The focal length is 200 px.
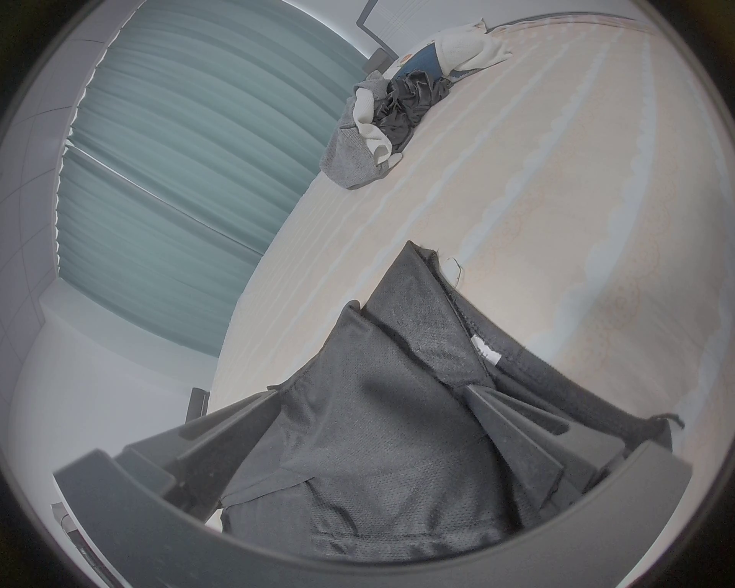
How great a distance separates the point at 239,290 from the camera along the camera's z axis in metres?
1.677

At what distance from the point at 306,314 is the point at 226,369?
0.679 metres

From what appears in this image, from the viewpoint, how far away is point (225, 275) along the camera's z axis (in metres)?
1.547

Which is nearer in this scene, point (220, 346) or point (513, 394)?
point (513, 394)

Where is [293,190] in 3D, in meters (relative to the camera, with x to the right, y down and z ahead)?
(-0.551, -0.776, 1.326)

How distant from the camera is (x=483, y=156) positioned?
5.66 inches

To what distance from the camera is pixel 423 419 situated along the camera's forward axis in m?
0.085

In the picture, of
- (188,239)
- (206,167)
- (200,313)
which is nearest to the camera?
(206,167)

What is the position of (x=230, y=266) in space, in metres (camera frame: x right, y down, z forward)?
(-1.192, -0.241, 1.516)

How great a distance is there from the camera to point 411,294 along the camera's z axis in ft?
0.428

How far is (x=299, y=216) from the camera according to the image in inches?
29.50

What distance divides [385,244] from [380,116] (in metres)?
0.245

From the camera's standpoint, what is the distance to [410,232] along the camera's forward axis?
0.177 metres

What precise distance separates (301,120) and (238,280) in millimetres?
1403

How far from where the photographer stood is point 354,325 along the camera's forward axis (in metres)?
0.147

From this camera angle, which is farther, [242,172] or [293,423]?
[242,172]

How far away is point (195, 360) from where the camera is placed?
6.084 ft

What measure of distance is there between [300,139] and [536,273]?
1.582 m

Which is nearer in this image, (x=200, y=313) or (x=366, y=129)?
(x=366, y=129)

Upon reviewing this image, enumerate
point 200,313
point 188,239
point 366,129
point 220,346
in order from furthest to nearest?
point 220,346
point 200,313
point 188,239
point 366,129

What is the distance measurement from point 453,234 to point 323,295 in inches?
6.82

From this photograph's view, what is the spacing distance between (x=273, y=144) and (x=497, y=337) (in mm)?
1616

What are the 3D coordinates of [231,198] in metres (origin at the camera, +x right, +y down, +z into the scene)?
(-1.014, -0.714, 1.208)
